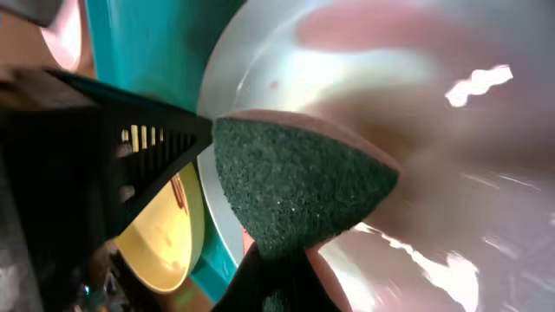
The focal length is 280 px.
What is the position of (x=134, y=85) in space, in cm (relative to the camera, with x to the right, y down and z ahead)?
(-13.0, -6.5, 26.0)

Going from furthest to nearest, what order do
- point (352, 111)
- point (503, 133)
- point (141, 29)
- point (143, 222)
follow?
point (143, 222), point (141, 29), point (352, 111), point (503, 133)

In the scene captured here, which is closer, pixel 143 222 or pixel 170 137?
pixel 170 137

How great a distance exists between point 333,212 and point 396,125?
0.187 ft

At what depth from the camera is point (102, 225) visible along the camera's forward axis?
0.107 m

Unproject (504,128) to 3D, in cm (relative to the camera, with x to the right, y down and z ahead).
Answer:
(7.6, -0.9, 9.3)

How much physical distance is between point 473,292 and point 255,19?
153 mm

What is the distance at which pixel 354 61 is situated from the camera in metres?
0.120

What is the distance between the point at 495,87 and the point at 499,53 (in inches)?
0.41

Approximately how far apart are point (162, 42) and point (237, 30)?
3.87 inches

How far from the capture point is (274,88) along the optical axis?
15.2 cm

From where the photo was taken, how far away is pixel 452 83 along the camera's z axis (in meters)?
0.099

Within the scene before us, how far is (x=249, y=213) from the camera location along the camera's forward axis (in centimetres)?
8.2

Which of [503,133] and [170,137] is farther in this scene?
[170,137]

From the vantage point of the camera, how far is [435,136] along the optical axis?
0.351ft

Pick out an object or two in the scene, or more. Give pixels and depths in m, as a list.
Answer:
- plate (416, 103): 0.108 m
- dark green scouring sponge (295, 191): 0.079 m

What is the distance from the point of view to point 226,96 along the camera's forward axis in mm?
167

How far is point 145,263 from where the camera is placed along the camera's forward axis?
29.1 centimetres
